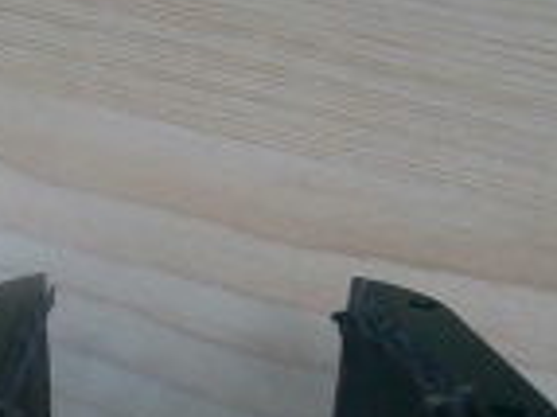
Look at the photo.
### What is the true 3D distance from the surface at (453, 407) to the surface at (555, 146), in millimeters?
about 94 millimeters

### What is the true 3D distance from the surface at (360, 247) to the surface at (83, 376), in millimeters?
about 49 millimeters

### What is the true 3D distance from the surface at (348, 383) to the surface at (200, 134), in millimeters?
about 70 millimeters

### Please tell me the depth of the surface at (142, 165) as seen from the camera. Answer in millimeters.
about 147 millimeters

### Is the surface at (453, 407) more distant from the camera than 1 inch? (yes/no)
yes

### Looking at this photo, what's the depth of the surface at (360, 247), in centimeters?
about 14.2 centimeters

